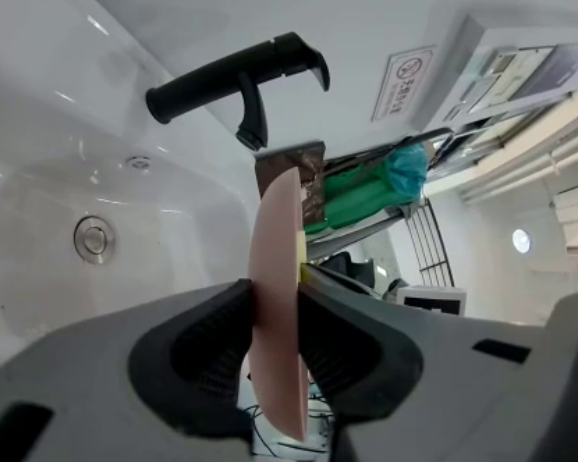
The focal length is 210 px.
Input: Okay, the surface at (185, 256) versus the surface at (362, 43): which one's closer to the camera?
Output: surface at (362, 43)
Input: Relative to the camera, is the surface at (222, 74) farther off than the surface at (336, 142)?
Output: No.
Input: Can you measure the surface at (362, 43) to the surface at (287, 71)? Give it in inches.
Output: 8.5
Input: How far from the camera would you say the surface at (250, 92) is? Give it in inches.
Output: 6.3
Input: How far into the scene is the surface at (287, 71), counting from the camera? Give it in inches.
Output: 6.7
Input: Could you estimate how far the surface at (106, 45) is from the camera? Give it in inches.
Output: 4.1
